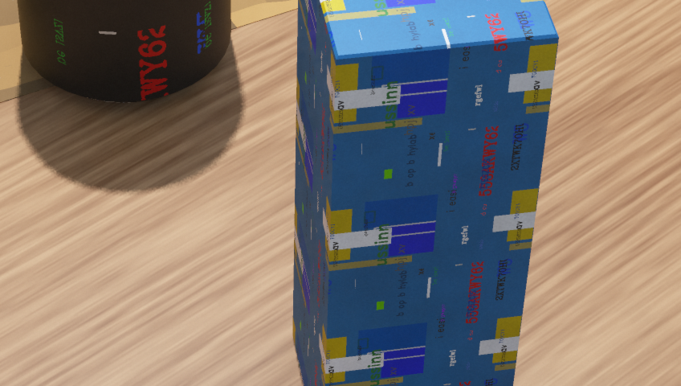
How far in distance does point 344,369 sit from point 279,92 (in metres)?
0.208

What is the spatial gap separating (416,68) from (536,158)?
0.058m

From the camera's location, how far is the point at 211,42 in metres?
0.863

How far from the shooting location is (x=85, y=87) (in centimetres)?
85.5

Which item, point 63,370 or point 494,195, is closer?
point 494,195

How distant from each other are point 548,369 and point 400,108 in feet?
0.616

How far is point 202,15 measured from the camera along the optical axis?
33.35 inches

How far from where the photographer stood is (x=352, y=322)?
67.9 cm

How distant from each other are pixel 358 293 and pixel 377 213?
36 mm

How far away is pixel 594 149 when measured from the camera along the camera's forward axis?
855 mm

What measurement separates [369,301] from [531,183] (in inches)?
2.67

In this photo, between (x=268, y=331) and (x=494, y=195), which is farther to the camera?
(x=268, y=331)

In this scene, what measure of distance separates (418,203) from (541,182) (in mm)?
203

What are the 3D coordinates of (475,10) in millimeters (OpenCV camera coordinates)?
(40, -54, 614)

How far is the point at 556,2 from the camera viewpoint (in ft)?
3.027

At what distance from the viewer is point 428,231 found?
0.655m

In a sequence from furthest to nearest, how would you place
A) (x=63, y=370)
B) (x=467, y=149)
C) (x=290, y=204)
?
(x=290, y=204)
(x=63, y=370)
(x=467, y=149)

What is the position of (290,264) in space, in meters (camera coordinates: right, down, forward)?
(-0.020, 0.028, 0.804)

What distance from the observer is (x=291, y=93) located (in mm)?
874

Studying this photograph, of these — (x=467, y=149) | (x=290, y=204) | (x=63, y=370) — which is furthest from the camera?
(x=290, y=204)

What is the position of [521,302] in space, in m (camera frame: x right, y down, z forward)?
(0.060, 0.036, 0.687)

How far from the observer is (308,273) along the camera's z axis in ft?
2.328
